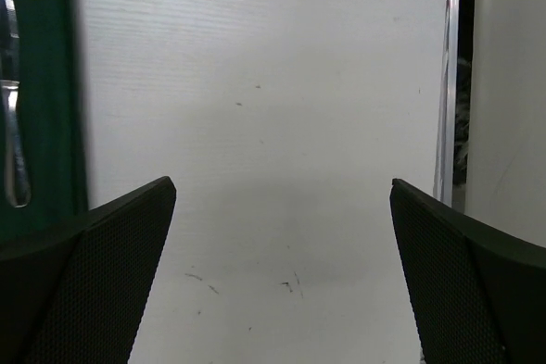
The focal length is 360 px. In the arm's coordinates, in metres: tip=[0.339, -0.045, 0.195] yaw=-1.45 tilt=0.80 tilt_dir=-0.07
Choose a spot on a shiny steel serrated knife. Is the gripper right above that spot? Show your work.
Shiny steel serrated knife: at (17, 187)
Spot straight below the gripper: (252, 145)
Error right in the image ≈ -0.185 m
Error up in the image ≈ -0.030 m
Image right, in the arm's axes = (cos(yaw), sin(yaw)) = (cos(-1.45), sin(-1.45)) = (0.121, -0.993)
Image up, in the arm's axes = (-sin(yaw), cos(yaw)) = (0.993, 0.121)
Move = error right × image right + error up × image up = -0.185 × (0.121, -0.993) + (-0.030) × (0.993, 0.121) = (-0.052, 0.180) m
New position = tip + move = (0.339, -0.045) + (-0.052, 0.180) = (0.287, 0.135) m
Distance to move = √((-0.052)² + 0.180²) = 0.187 m
Lined up (within 0.02 m)? 0.187 ≥ 0.02, so no
